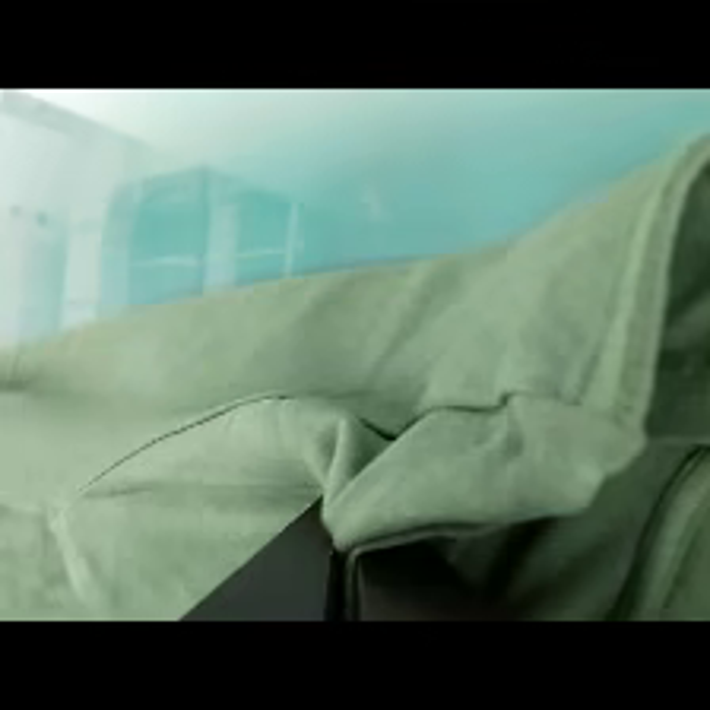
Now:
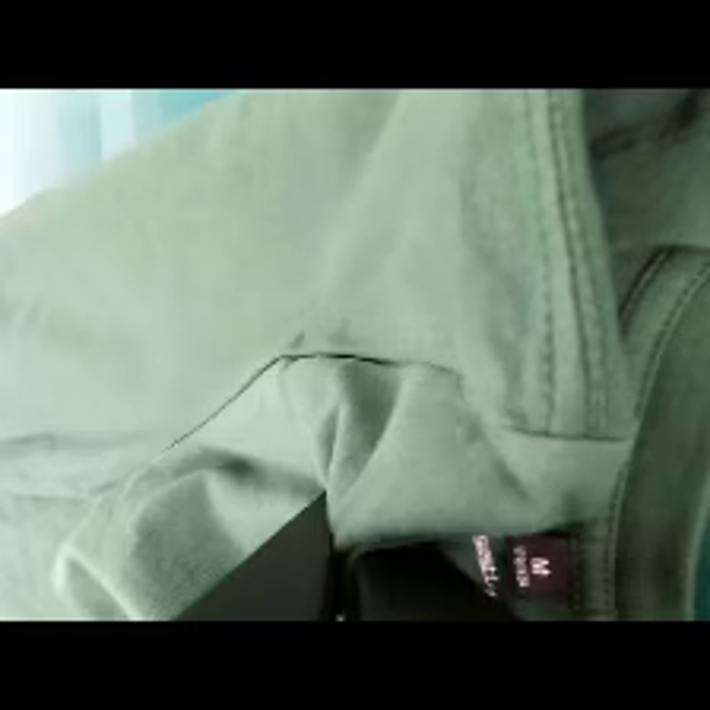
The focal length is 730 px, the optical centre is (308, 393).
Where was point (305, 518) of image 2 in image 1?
on the gripper
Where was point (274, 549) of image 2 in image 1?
on the gripper
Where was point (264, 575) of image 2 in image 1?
on the gripper
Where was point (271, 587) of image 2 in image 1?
on the gripper
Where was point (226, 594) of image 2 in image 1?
on the gripper
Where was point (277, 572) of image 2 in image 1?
on the gripper
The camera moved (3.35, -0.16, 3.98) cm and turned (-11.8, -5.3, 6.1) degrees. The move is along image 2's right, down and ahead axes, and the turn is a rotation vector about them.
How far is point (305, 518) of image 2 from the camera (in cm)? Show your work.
Same point in image 1: it moves with the camera, so can't triangulate
Depth by eye ≈ 14.7 cm
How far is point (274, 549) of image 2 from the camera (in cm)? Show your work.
Same point in image 1: it moves with the camera, so can't triangulate
Depth by eye ≈ 12.9 cm
